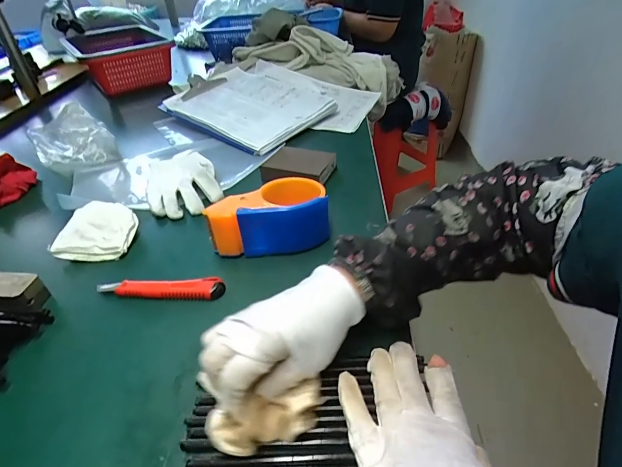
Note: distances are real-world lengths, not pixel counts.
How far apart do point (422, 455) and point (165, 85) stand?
1126 millimetres

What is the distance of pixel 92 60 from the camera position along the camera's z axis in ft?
2.872

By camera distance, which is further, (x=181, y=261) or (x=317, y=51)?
(x=317, y=51)

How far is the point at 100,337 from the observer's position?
34.6 cm

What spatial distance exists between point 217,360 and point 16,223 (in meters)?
0.521

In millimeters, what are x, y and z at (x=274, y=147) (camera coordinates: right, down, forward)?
(-65, -150, 635)

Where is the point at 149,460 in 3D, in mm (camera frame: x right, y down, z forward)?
(-115, 161, 258)

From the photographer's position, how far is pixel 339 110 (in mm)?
746

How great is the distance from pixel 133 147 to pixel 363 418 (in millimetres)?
1118

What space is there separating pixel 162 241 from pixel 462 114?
2.162 meters

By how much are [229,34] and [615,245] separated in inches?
46.97

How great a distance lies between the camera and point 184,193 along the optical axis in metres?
0.516

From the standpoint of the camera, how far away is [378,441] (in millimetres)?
236

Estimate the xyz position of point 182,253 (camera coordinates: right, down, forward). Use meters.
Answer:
(-0.157, 0.024, 0.446)

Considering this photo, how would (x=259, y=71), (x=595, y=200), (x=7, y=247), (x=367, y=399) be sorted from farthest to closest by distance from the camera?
(x=259, y=71) → (x=7, y=247) → (x=367, y=399) → (x=595, y=200)

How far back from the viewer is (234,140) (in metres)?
0.657

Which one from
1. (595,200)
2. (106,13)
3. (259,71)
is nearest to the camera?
(595,200)

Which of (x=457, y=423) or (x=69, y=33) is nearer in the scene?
(x=457, y=423)

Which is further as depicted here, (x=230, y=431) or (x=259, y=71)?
(x=259, y=71)

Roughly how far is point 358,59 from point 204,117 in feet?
1.460

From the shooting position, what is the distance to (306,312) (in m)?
0.260

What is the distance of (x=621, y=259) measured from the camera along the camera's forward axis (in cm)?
21.6

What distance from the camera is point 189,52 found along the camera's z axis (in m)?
1.443
